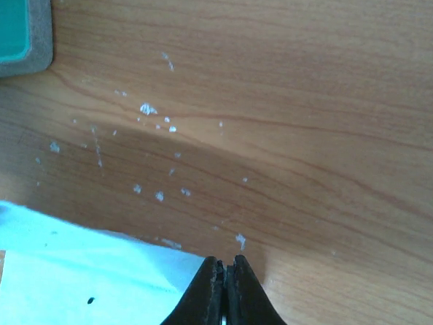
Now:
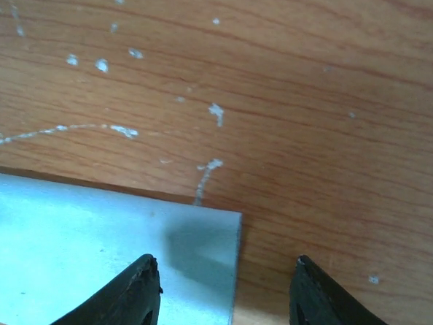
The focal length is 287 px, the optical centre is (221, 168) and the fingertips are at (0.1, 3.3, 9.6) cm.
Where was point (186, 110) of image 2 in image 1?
[219, 236]
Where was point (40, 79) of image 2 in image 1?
[110, 198]
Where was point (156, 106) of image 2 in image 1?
[197, 230]
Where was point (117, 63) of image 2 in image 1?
[171, 196]
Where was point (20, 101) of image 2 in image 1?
[92, 212]
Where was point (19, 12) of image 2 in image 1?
[101, 150]
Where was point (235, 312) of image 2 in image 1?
out of view
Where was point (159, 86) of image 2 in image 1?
[200, 216]
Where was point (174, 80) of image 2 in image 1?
[212, 214]
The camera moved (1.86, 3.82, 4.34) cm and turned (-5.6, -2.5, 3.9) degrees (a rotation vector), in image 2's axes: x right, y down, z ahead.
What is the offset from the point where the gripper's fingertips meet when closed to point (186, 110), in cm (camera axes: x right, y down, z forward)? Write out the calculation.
Same point in image 1: (219, 236)
Lens distortion: small
Corrected for the turn = (219, 236) rotated by (5.6, 2.5, -3.9) degrees = (235, 207)
Shift in y = 207 − 110 = 97 px
Pixels from centre = 207 − 168 = 39 px
Depth = (focal length × move down − pixels from centre × move ahead) / shift = (287 × 3.82 − 39 × 4.34) / 97 = (1096.34 − 169.26) / 97 = 927.08 / 97 = 9.6 cm
Right of the camera = (x − centre x) × depth / focal length = (186 − 221) × 9.6 / 287 = -1.2 cm
Down from the camera = (y − centre y) × depth / focal length = (110 − 168) × 9.6 / 287 = -1.9 cm
From the fingertips = (right, down, depth) − fingertips = (-1.2, -1.9, 9.6) − (0.1, 3.3, 9.6) = (-1.3, -5.2, 0.0) cm
Would the fingertips close on that exact spot? no
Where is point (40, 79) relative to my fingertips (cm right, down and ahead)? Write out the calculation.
Same point in image 1: (110, 198)
Lens distortion: small
Corrected for the turn = (110, 198) rotated by (5.6, 2.5, -3.9) degrees = (126, 176)
Shift in y = 176 − 79 = 97 px
Pixels from centre = 176 − 168 = 8 px
Depth = (focal length × move down − pixels from centre × move ahead) / shift = (287 × 3.82 − 8 × 4.34) / 97 = (1096.34 − 34.72) / 97 = 1061.62 / 97 = 10.9 cm
Right of the camera ≈ -7.0 cm
Down from the camera ≈ -3.5 cm
From the fingertips = (right, down, depth) − fingertips = (-7.0, -3.5, 10.9) − (0.1, 3.3, 9.6) = (-7.1, -6.8, 1.3) cm
Would the fingertips close on that exact spot? no
